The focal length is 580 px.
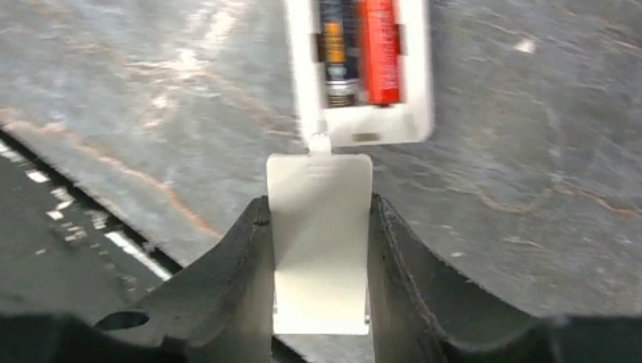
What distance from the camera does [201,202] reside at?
19.0 cm

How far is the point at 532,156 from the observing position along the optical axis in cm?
16.9

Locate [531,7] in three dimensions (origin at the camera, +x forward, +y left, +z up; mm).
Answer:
(157, -59, 49)

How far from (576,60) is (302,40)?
78mm

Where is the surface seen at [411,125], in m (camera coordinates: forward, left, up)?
(0.152, -0.024, 0.015)

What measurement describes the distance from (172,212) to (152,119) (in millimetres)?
32

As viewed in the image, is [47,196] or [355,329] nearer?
[355,329]

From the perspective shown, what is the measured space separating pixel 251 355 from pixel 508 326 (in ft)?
0.13

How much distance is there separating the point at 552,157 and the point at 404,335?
0.11 meters

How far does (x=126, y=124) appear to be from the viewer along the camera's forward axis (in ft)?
0.61

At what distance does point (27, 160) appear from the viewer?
194 mm

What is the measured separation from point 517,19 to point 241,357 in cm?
12.4

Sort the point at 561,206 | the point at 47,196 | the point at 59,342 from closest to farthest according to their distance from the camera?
the point at 59,342
the point at 561,206
the point at 47,196

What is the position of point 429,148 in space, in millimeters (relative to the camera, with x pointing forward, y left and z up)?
(173, -33, 10)

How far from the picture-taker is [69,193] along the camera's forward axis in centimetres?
19.6

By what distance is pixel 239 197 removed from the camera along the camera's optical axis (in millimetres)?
187

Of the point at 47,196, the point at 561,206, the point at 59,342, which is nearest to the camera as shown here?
the point at 59,342

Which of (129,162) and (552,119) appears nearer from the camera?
(552,119)

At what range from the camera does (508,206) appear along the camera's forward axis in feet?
0.57

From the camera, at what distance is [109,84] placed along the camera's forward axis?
0.18 meters

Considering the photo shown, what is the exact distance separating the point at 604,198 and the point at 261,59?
111mm

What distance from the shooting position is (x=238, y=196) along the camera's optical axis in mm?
187

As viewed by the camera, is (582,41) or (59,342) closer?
(59,342)
